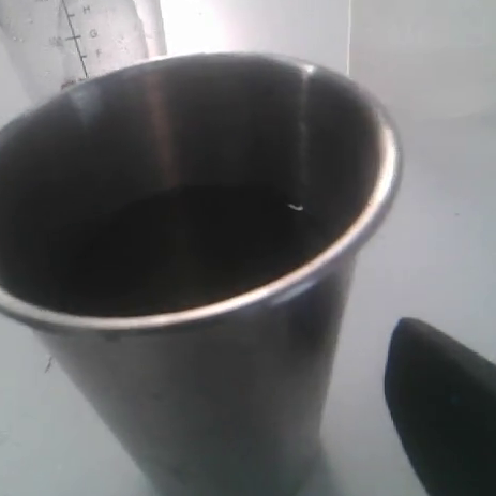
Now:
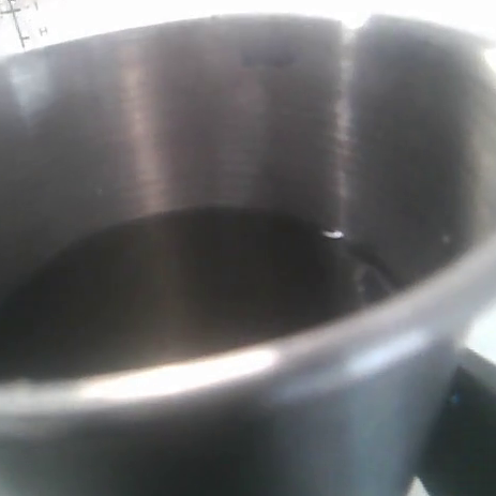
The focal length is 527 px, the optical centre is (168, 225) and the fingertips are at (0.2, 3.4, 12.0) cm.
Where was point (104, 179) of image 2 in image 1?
[136, 166]
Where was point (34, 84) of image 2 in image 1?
[92, 103]
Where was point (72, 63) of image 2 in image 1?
[117, 88]
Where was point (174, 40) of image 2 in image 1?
[188, 71]
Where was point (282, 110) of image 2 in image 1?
[261, 121]
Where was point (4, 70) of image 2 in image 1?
[73, 97]
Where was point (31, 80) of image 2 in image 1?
[90, 101]
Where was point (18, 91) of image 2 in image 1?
[79, 110]
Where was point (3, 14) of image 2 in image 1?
out of view
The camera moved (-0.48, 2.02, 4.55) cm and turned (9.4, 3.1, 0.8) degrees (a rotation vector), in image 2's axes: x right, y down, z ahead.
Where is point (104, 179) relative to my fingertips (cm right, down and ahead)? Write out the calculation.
Same point in image 1: (136, 166)
Lens distortion: small
With the camera's turn undone = (136, 166) rotated by (-9.4, -3.1, -0.8) degrees = (107, 253)
Disparity in y = 253 - 179 = 74 px
Pixels from centre = 253 - 225 = 28 px
Depth = (focal length * move down - pixels from centre * move ahead) / disparity = (527 * 2.02 - 28 * 4.55) / 74 = (1064.54 - 127.4) / 74 = 937.14 / 74 = 12.7 cm
Right of the camera = (x - centre x) * depth / focal length = (104 - 168) * 12.7 / 527 = -1.5 cm
Down from the camera = (y - centre y) * depth / focal length = (179 - 225) * 12.7 / 527 = -1.1 cm
From the fingertips = (right, down, depth) - fingertips = (-1.5, -1.1, 12.7) - (0.2, 3.4, 12.0) = (-1.7, -4.5, 0.7) cm
If I closed now, would that point be between the fingertips? no
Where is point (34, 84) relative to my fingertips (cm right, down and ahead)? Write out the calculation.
Same point in image 1: (92, 103)
Lens distortion: small
With the camera's turn undone = (92, 103) rotated by (-9.4, -3.1, -0.8) degrees = (64, 192)
Disparity in y = 192 - 84 = 108 px
Pixels from centre = 192 - 225 = -33 px
Depth = (focal length * move down - pixels from centre * move ahead) / disparity = (527 * 2.02 - (-33) * 4.55) / 108 = (1064.54 - (-150.15)) / 108 = 1214.69 / 108 = 11.2 cm
Right of the camera = (x - centre x) * depth / focal length = (34 - 168) * 11.2 / 527 = -2.8 cm
Down from the camera = (y - centre y) * depth / focal length = (84 - 225) * 11.2 / 527 = -3.0 cm
From the fingertips = (right, down, depth) - fingertips = (-2.8, -3.0, 11.2) - (0.2, 3.4, 12.0) = (-3.0, -6.4, -0.8) cm
If I closed now, would that point be between the fingertips? no
